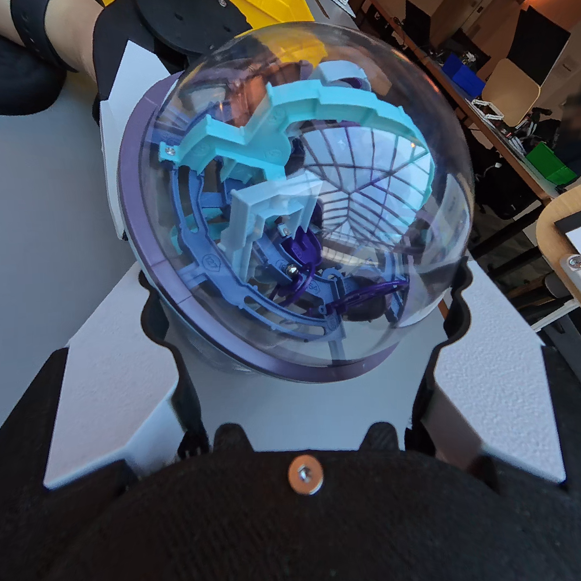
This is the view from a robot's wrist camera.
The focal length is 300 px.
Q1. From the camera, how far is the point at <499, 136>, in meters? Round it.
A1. Approximately 1.5 m.

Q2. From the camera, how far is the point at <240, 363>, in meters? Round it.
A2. Approximately 0.1 m.

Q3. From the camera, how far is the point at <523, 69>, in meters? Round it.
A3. Approximately 1.4 m.

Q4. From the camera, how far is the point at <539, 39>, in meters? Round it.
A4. Approximately 1.3 m.

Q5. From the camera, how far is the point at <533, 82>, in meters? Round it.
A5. Approximately 1.4 m.

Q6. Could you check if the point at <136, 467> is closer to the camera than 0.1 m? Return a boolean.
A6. True

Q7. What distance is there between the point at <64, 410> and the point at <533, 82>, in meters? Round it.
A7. Approximately 2.2 m.

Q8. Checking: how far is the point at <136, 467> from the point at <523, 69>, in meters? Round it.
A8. Approximately 2.2 m.

